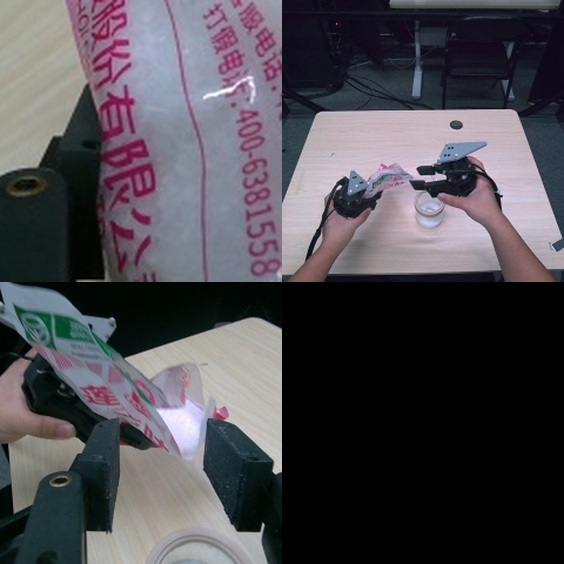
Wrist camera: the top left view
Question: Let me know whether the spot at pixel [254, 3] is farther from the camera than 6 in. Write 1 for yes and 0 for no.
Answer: 0

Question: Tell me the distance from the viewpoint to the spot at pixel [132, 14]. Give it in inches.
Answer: 3.4 in

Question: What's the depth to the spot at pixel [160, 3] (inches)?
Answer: 3.3 in

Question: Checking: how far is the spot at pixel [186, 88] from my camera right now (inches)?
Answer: 3.1 in

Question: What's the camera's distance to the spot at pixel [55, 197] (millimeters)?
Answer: 76 mm

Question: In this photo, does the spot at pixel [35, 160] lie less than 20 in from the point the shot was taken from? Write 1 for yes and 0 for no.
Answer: 1

